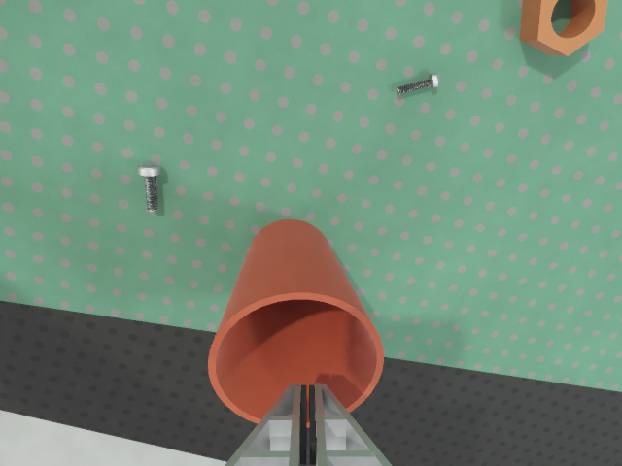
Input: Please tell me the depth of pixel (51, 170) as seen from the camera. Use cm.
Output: The distance from the camera to pixel (51, 170) is 22.8 cm.
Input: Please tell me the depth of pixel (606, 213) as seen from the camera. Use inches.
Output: Pixel (606, 213) lies at roughly 10.5 in from the camera.
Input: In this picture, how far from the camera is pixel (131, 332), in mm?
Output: The estimated depth of pixel (131, 332) from the camera is 277 mm.
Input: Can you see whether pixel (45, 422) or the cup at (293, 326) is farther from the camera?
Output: Measured from the camera, the farther of pixel (45, 422) and the cup at (293, 326) is pixel (45, 422).
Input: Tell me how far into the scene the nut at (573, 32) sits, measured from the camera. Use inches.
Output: In this image, the depth of the nut at (573, 32) is roughly 8.2 in.
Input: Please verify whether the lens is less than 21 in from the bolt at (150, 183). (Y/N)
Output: Y
